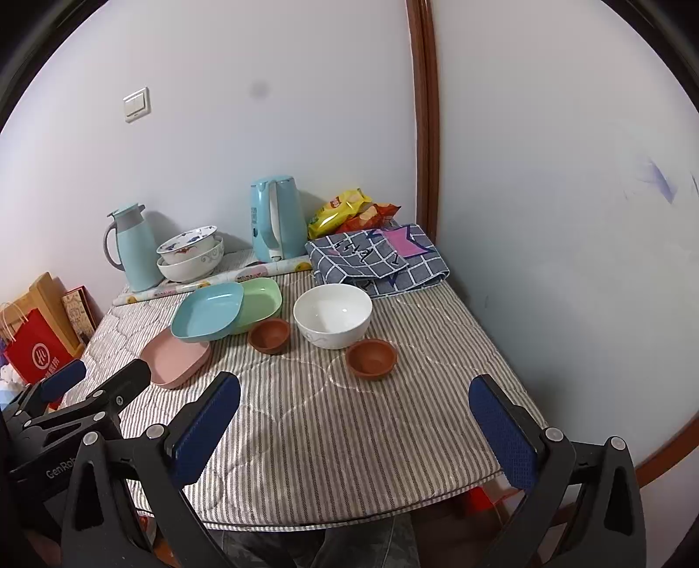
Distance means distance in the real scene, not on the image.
1. From the spot at pixel (418,87), how far is the spot at pixel (160,161)?
745mm
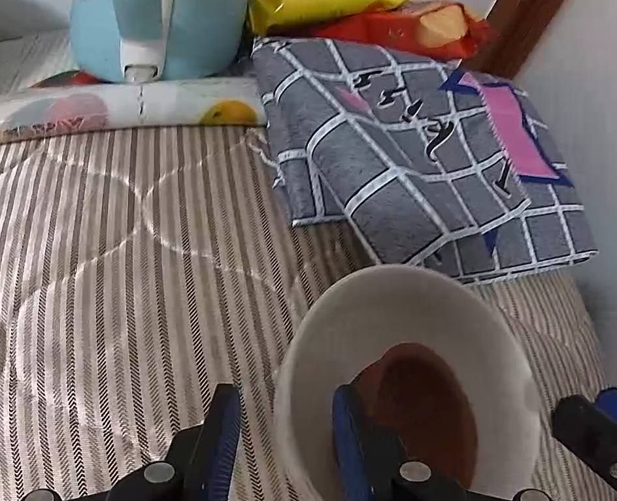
2. From the spot at pixel (9,216), how far is the spot at pixel (232,232)?
138mm
